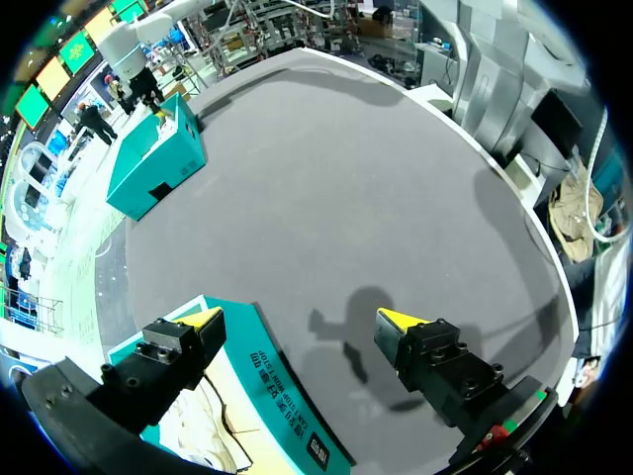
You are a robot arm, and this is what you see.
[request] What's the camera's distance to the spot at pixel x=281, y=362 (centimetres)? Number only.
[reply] 28.7
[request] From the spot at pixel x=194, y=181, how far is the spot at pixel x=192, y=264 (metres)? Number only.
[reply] 0.232
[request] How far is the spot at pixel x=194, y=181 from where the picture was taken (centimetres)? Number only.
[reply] 48.1
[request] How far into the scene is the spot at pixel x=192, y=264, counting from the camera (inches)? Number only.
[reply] 15.4
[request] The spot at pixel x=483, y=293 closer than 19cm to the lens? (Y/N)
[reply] N
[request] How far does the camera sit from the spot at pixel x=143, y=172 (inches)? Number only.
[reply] 15.4
